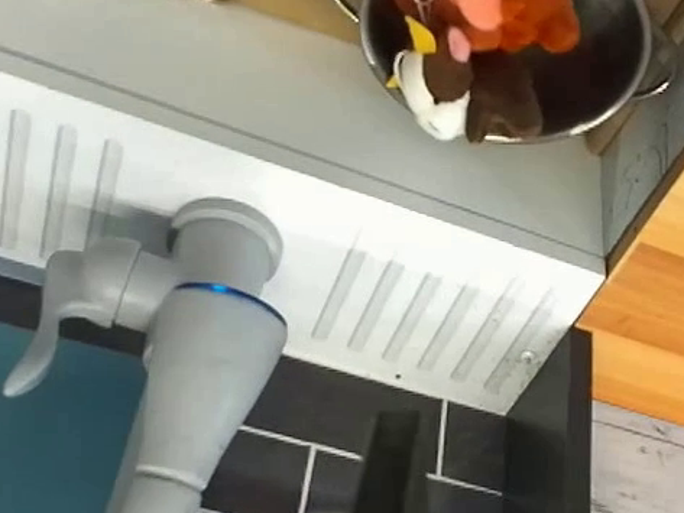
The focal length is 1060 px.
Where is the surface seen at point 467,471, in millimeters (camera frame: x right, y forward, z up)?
(61, 508, -105)

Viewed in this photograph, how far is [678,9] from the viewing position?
0.452 m

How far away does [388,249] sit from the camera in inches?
18.50

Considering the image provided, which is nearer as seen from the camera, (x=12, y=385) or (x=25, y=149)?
(x=12, y=385)

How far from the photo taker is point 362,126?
476mm

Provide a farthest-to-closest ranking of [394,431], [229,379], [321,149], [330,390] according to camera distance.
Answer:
1. [330,390]
2. [321,149]
3. [229,379]
4. [394,431]

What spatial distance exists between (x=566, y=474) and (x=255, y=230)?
6.56 inches

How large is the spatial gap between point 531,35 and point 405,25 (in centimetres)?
5.2

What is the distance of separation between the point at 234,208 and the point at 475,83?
11.3cm

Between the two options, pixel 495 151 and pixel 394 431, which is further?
pixel 495 151

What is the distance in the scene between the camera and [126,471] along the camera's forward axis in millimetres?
303

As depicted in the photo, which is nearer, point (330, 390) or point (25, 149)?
point (25, 149)

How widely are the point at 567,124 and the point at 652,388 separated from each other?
0.142 metres

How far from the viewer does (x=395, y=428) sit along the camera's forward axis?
0.469ft

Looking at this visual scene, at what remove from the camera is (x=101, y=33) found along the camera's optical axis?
0.467m

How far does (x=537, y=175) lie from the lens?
48.6 cm

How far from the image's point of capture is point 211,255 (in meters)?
0.446

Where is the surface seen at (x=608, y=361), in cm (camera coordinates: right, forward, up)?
(12.8, 49.9, -5.1)

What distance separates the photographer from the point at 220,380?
311 mm

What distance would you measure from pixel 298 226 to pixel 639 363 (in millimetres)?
175

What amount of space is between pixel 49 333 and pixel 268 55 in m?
0.153

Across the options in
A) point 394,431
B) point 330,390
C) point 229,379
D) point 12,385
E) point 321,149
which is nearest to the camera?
point 394,431

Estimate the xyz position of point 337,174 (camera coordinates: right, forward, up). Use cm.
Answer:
(-0.1, 45.3, 3.4)
